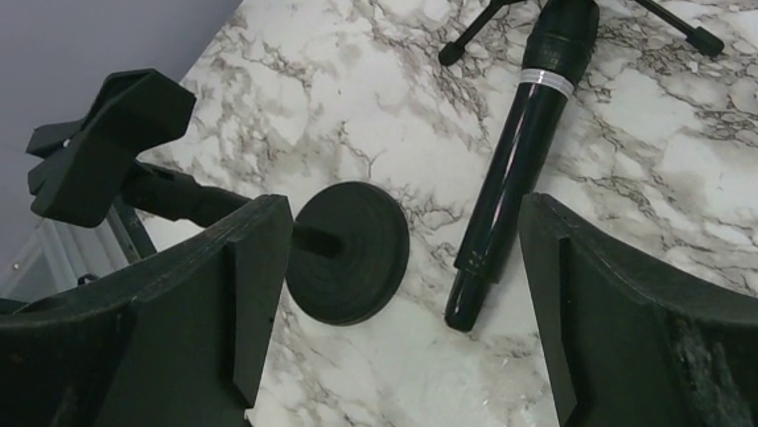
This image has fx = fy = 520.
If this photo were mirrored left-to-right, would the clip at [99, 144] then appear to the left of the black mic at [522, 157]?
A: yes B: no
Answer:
B
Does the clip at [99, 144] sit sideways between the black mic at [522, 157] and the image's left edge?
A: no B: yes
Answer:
B
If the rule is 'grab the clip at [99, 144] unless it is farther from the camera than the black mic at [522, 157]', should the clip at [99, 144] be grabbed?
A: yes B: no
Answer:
A
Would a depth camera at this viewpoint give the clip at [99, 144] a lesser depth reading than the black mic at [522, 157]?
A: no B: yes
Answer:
B
